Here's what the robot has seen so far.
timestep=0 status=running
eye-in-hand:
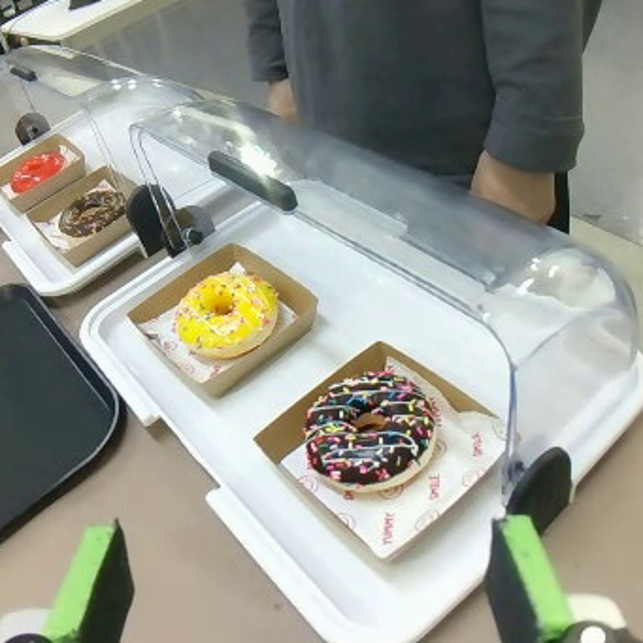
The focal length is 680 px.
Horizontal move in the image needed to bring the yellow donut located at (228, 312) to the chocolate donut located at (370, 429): right.
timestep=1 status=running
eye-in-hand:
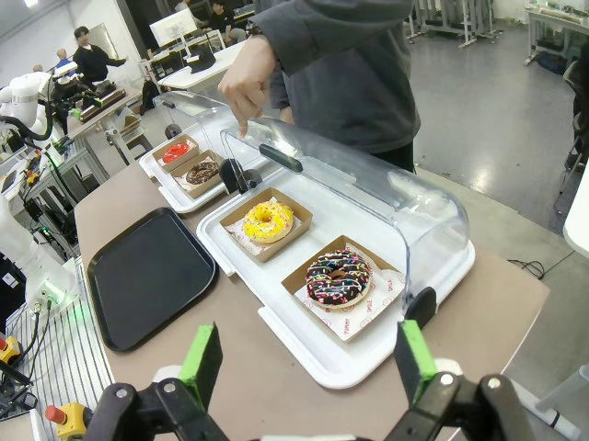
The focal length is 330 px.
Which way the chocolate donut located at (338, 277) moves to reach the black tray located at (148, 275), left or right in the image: left.
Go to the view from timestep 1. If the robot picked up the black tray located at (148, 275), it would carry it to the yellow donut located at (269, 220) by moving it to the right in the frame.
